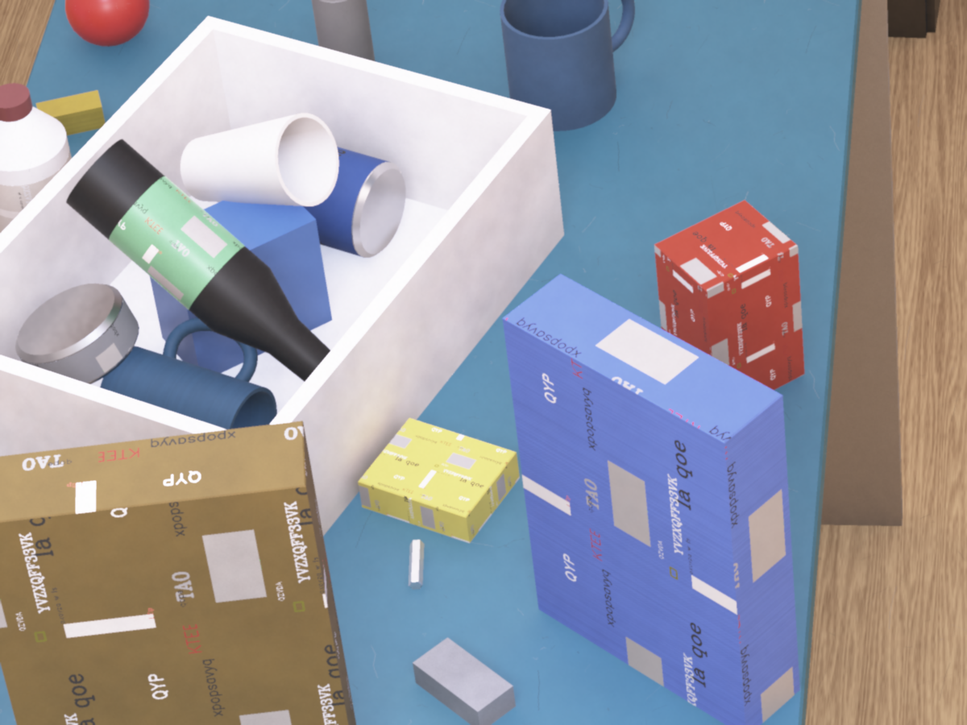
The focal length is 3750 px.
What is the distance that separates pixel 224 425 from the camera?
2.61 metres

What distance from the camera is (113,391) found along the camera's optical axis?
2.65 metres

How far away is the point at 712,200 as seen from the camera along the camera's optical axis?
283.7 centimetres

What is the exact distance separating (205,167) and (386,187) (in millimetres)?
150

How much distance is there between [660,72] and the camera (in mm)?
2960

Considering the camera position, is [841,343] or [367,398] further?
[841,343]

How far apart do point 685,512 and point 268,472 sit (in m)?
0.27

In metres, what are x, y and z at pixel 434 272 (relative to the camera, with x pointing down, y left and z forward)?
(-0.063, 0.034, 2.650)

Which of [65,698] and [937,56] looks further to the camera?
[937,56]

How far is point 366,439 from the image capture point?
2626 mm

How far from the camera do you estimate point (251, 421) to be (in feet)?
8.78

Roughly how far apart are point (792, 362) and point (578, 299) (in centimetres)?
34.5

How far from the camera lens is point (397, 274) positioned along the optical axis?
2624mm

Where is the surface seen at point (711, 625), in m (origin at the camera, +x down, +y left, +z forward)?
(0.167, -0.145, 2.385)

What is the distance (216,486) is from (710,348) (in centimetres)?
49.8

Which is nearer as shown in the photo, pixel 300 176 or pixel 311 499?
pixel 311 499

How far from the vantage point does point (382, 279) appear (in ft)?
9.19
